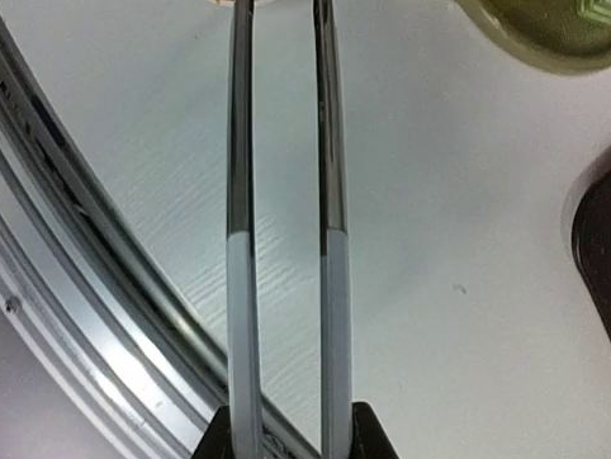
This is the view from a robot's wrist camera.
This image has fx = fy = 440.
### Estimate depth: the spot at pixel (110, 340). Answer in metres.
0.261

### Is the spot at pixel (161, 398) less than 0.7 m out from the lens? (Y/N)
Y.

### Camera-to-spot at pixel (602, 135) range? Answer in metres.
0.242

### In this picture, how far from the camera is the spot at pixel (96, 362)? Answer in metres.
0.263

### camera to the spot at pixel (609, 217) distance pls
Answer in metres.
0.249

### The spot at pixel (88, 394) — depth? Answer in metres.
0.266

